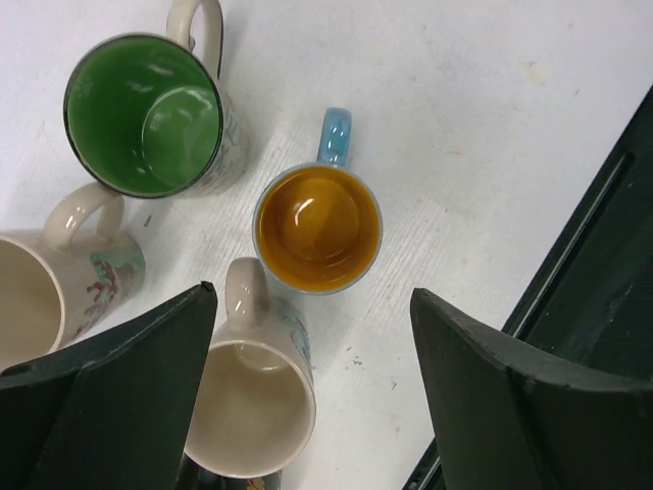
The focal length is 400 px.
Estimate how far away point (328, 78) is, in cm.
35.3
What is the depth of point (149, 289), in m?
0.376
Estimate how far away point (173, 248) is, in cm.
37.1
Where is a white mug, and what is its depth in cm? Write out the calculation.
Location: (66, 276)
Endpoints: (31, 230), (86, 330)
Span in pixels = sqrt((86 - 31)^2 + (330 - 230)^2) = 114 px
Real span: about 7.4 cm
Depth = focal length * real span / span in pixels = 400 * 7.4 / 114 = 26.0 cm
